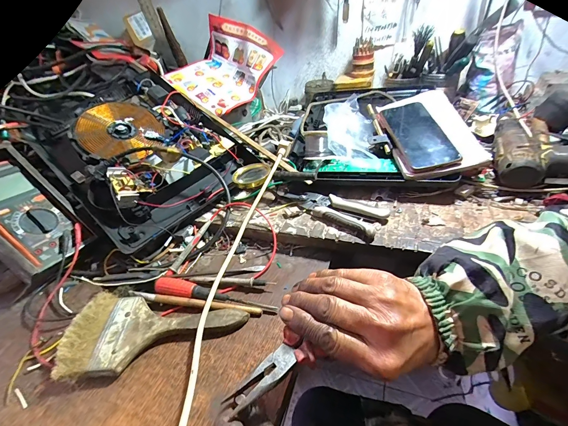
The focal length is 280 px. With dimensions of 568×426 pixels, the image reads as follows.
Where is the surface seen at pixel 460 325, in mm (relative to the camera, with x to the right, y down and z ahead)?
(148, 94, 237)

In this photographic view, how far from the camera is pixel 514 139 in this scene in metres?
0.452

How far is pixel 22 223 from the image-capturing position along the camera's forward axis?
414mm

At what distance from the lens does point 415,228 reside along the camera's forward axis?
40.2cm

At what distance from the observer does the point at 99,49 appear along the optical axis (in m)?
0.702

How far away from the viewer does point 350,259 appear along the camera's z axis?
411mm

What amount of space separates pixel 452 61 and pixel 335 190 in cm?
49.5

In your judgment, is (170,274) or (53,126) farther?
(53,126)

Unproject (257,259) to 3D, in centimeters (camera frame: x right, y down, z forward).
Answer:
(-4.0, 7.0, 42.8)

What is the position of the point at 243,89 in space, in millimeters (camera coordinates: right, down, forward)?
(-102, -311, 711)

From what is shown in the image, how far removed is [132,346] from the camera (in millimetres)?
313

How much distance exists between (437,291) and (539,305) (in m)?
0.082

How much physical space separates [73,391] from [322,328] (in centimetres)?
27.6

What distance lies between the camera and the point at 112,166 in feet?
1.503

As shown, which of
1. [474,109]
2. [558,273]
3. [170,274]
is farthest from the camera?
[474,109]

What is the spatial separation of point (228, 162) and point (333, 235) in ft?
0.884

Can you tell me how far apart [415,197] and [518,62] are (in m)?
0.510

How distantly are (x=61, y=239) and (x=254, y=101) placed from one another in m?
0.575

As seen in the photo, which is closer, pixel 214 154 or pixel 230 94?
pixel 214 154

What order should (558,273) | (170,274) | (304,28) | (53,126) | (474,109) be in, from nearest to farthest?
(558,273), (170,274), (53,126), (474,109), (304,28)

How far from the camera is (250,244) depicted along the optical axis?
1.485ft

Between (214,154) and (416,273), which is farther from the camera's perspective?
(214,154)

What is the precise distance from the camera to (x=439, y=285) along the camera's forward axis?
253 mm
